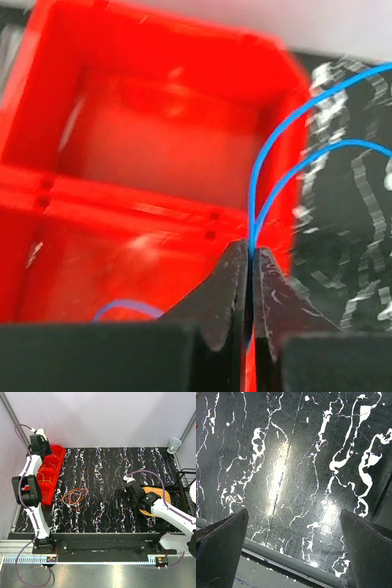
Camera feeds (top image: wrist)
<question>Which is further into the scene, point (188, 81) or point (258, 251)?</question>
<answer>point (188, 81)</answer>
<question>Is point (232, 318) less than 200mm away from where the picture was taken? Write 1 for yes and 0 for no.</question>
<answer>1</answer>
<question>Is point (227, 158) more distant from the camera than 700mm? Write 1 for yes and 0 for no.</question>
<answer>0</answer>
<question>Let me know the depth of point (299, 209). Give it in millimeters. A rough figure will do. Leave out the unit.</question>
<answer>323</answer>
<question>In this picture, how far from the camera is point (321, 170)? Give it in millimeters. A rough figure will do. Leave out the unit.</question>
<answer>330</answer>
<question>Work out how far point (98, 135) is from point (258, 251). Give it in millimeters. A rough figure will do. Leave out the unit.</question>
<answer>222</answer>
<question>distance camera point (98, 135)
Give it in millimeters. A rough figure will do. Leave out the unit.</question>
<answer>327</answer>
